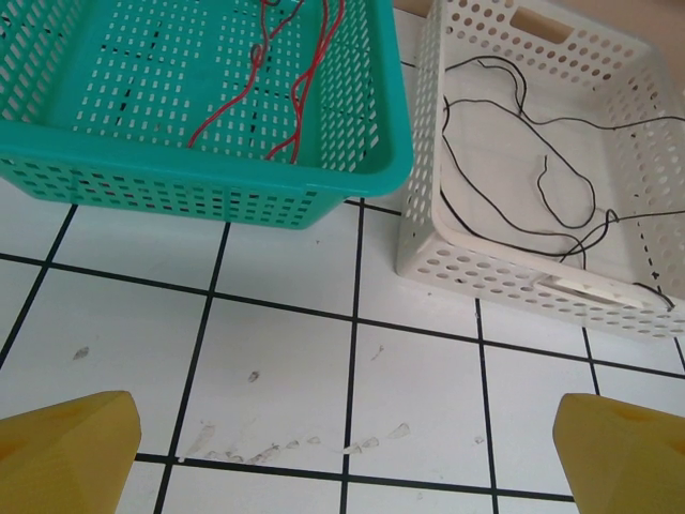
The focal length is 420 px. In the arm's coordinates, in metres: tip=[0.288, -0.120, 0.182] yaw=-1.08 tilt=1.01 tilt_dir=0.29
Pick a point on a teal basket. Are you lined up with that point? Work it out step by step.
Teal basket: at (110, 82)
Going straight down, the gripper lands at: (252, 467)
Error right in the image ≈ -0.140 m
Error up in the image ≈ 0.268 m
Image right, in the arm's axes = (cos(yaw), sin(yaw)) = (cos(-1.08), sin(-1.08)) = (0.471, -0.882)
Image up, in the arm's axes = (-sin(yaw), cos(yaw)) = (0.882, 0.471)
Move = error right × image right + error up × image up = -0.140 × (0.471, -0.882) + 0.268 × (0.882, 0.471) = (0.170, 0.250) m
Target = tip + move = (0.288, -0.120) + (0.170, 0.250) = (0.458, 0.130) m
Distance to move = √(0.170² + 0.250²) = 0.302 m
Lined up (within 0.02 m)? 0.302 ≥ 0.02, so no
